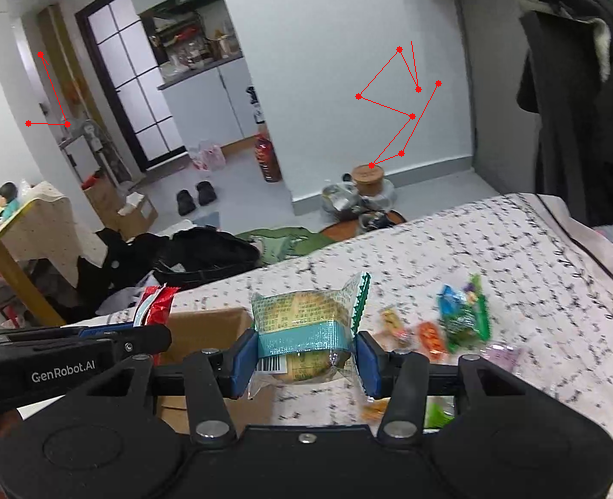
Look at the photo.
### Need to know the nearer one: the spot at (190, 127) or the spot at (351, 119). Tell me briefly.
The closer one is the spot at (351, 119).

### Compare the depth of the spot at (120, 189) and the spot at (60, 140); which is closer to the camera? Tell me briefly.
The spot at (60, 140) is nearer the lens.

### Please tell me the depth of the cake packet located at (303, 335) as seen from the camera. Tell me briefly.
I'd estimate 0.13 metres.

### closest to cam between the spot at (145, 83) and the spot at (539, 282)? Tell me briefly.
The spot at (539, 282), I think.

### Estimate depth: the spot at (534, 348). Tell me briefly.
I'd say 0.26 metres.

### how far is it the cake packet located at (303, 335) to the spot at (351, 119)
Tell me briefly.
Around 1.33 metres.

